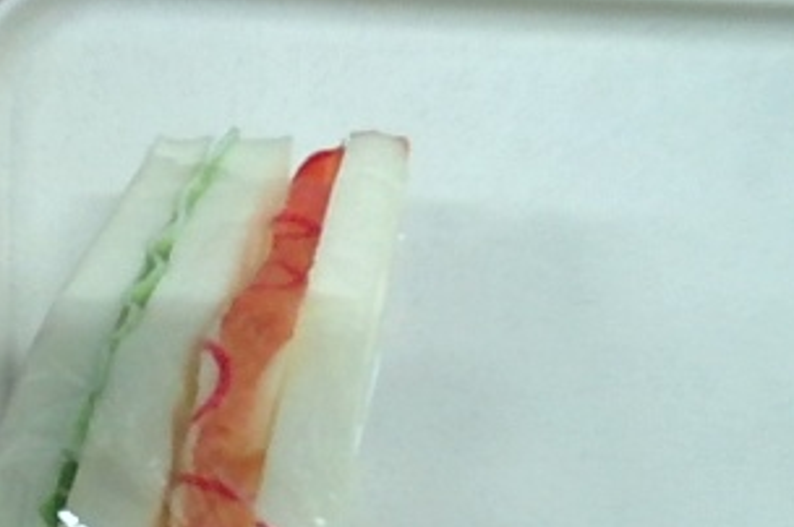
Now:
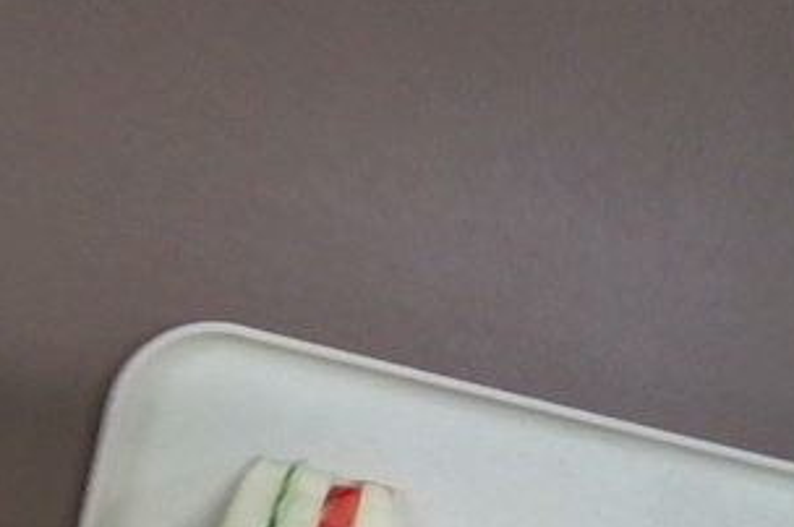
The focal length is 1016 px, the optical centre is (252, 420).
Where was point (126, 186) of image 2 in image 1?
out of view
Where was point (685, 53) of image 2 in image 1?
out of view
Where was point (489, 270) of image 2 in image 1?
out of view
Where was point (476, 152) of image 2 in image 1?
out of view
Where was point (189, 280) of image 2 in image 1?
out of view
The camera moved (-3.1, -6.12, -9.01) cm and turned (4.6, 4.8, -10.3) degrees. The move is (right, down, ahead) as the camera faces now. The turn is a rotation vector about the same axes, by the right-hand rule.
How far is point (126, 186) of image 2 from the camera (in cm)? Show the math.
In image 1: out of view, so can't triangulate
Depth by eye: about 32.6 cm
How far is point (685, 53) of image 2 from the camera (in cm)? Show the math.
In image 1: out of view, so can't triangulate
Depth by eye: about 32.2 cm
